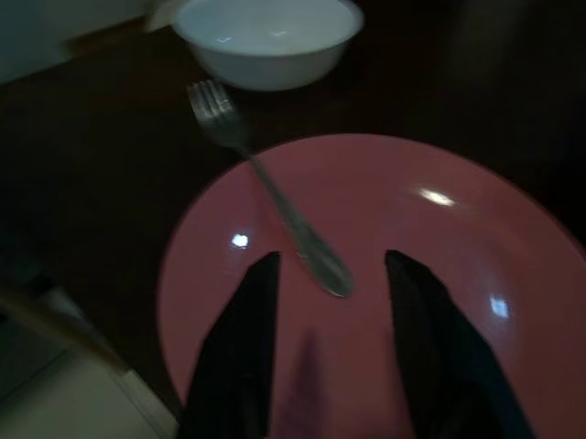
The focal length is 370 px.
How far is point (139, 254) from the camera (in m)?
0.20
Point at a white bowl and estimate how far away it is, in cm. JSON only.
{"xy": [267, 41], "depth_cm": 36.2}
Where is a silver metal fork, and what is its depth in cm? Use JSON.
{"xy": [218, 118], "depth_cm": 27.8}
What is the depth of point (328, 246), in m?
0.20
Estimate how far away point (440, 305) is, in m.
0.08
